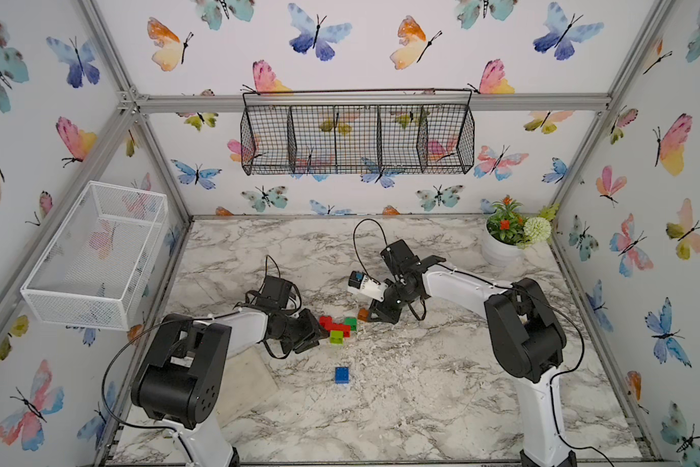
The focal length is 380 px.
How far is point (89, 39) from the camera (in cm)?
82.1
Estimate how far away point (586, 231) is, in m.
1.102
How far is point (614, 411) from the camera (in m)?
0.854
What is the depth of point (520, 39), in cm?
86.6
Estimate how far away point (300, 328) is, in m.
0.862
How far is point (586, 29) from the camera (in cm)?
85.1
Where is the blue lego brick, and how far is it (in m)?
(342, 374), 0.891 m
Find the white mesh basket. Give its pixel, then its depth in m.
(103, 256), 0.885 m
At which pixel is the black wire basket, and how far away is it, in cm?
(307, 130), 99.2 cm
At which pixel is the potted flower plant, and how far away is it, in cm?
(506, 234), 100.7 cm
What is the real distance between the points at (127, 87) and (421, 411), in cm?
101.6
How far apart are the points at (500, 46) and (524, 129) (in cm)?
24.5
